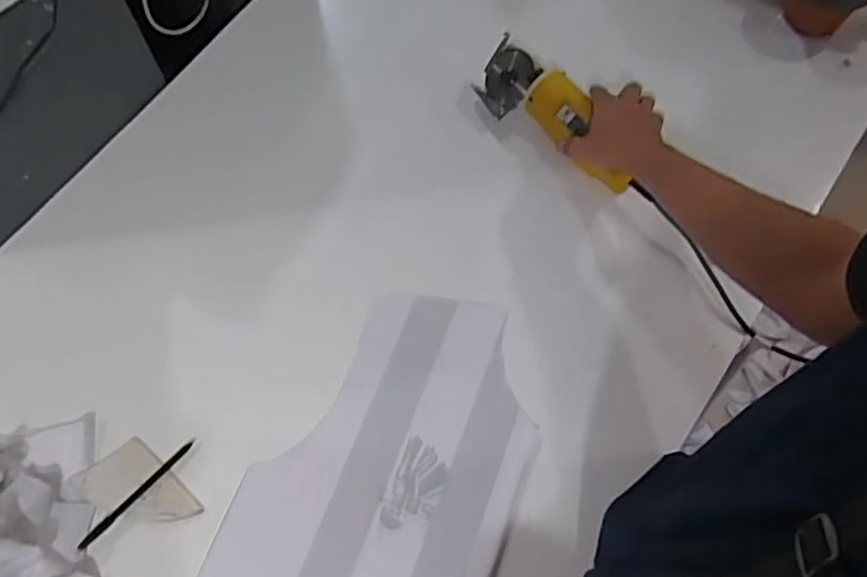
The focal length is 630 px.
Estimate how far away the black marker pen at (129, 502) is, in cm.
66.0
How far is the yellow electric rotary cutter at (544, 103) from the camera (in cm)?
75.3
